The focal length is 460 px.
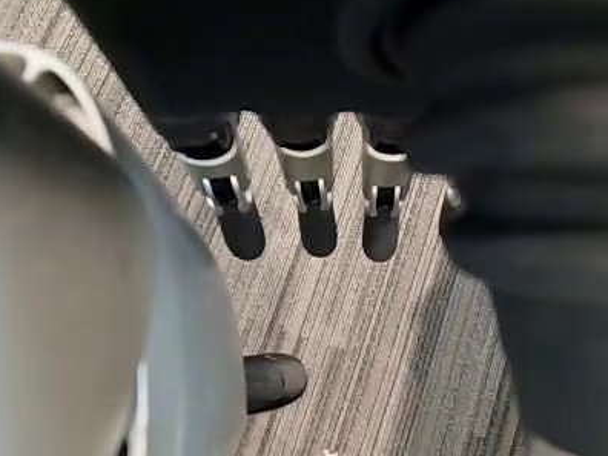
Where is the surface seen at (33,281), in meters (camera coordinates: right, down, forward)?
(-0.049, 0.010, 0.090)

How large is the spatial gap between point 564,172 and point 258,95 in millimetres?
53

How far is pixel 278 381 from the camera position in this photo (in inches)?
20.15

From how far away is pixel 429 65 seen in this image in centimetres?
6.1

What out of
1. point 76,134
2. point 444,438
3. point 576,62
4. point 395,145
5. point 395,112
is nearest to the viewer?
point 576,62

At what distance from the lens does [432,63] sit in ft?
0.197

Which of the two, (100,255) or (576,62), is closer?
(576,62)

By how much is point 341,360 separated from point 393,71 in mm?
522

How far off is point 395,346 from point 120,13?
0.538 metres

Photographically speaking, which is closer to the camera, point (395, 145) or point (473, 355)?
point (395, 145)

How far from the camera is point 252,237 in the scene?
0.192 metres

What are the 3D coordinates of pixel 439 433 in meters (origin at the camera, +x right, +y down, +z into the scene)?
(0.169, 0.256, 0.536)

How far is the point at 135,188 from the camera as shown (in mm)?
123

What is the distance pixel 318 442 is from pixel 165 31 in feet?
1.759

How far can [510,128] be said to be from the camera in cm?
5.4

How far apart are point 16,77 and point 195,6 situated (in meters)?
0.049

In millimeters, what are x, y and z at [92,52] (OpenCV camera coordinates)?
(-254, -208, 637)

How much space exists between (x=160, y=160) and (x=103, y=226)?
518 mm

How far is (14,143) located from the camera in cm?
9.1

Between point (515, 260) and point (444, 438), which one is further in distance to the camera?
point (444, 438)

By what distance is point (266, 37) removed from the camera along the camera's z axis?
0.074 metres

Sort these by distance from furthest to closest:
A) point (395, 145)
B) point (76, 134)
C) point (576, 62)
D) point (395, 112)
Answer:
point (395, 145)
point (76, 134)
point (395, 112)
point (576, 62)

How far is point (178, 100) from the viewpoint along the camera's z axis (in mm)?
92
